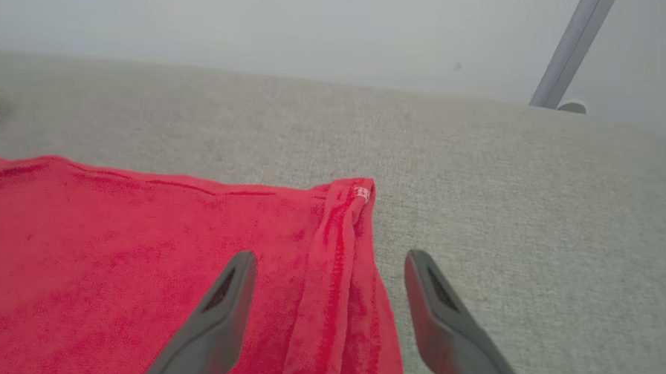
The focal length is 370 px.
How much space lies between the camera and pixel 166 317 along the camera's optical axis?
15.2cm

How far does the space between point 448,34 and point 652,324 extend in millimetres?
372

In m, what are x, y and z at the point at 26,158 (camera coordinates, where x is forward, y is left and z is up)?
(0.218, 0.189, 0.018)

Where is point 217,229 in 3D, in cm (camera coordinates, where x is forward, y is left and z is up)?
(18.6, 5.9, -2.2)

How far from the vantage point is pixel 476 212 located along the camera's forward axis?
0.708 feet

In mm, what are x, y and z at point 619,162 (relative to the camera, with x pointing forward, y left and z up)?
(269, -209, 17)

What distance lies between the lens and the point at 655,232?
21.9cm

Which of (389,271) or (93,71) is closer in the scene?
(389,271)

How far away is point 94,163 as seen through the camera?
0.712ft

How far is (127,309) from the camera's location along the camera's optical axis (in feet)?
0.503

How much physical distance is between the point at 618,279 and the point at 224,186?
0.216m

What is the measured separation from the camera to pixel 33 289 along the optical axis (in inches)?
6.11

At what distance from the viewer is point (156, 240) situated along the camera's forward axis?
17.9cm

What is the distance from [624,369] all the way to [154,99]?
1.073 ft

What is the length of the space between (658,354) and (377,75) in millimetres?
405

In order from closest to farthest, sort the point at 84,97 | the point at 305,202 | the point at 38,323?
the point at 38,323 < the point at 305,202 < the point at 84,97

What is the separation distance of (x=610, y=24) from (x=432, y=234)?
0.412 metres

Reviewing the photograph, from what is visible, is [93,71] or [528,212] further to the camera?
[93,71]

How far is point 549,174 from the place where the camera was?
0.817 ft

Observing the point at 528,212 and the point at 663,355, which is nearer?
the point at 663,355

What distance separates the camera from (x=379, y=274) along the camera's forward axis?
0.586 ft

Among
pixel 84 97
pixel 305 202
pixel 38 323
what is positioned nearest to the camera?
pixel 38 323

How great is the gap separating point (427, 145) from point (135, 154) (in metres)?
0.193
